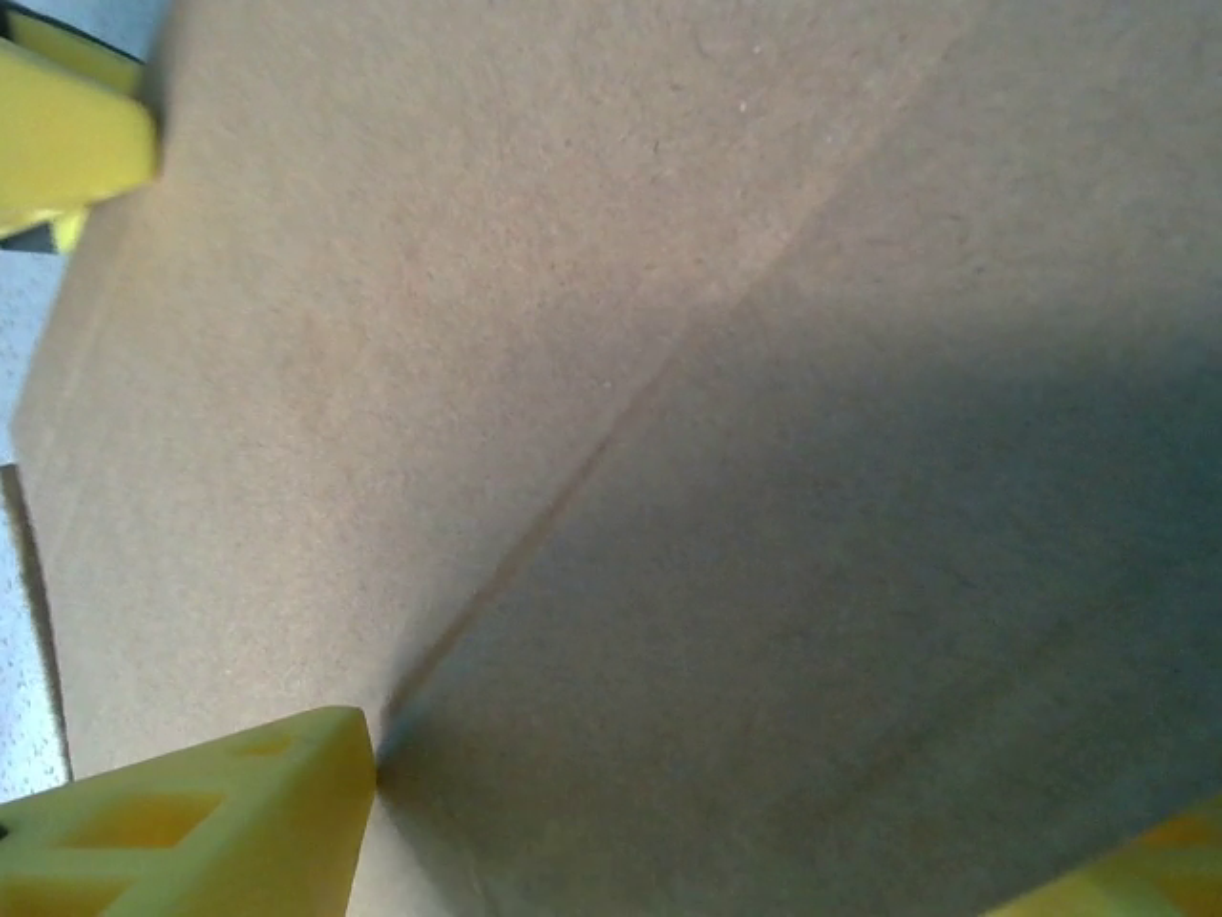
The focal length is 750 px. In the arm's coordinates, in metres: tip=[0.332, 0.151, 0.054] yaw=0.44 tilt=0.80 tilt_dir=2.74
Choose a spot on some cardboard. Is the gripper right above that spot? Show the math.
Cardboard: pixel (573, 287)
Going straight down, the gripper lands at: (624, 744)
Error right in the picture ≈ 0.005 m (as if seen from straight overhead; perspective puts the point's pixel left of the landing spot)
Error up in the picture ≈ 0.053 m
Picture right, in the arm's axes = (cos(yaw), sin(yaw)) = (cos(0.44), sin(0.44)) = (0.905, 0.426)
Picture up, in the arm's axes = (-sin(yaw), cos(yaw)) = (-0.426, 0.905)
Move = error right × picture right + error up × picture up = 0.005 × (0.905, 0.426) + 0.053 × (-0.426, 0.905) = (-0.018, 0.050) m
Target = tip + move = (0.332, 0.151) + (-0.018, 0.050) = (0.314, 0.201) m
Distance to move = √((-0.018)² + 0.050²) = 0.053 m
Lined up (within 0.02 m)? 0.053 ≥ 0.02, so no
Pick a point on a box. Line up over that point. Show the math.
Box: pixel (440, 306)
Going straight down, the gripper lands at: (624, 744)
Error right in the picture ≈ -0.017 m
Error up in the picture ≈ 0.056 m
Picture right, in the arm's axes = (cos(yaw), sin(yaw)) = (cos(0.44), sin(0.44)) = (0.905, 0.426)
Picture up, in the arm's axes = (-sin(yaw), cos(yaw)) = (-0.426, 0.905)
Move = error right × picture right + error up × picture up = -0.017 × (0.905, 0.426) + 0.056 × (-0.426, 0.905) = (-0.039, 0.043) m
Target = tip + move = (0.332, 0.151) + (-0.039, 0.043) = (0.293, 0.194) m
Distance to move = √((-0.039)² + 0.043²) = 0.058 m
Already lined up (within 0.02 m)? 0.058 ≥ 0.02, so no
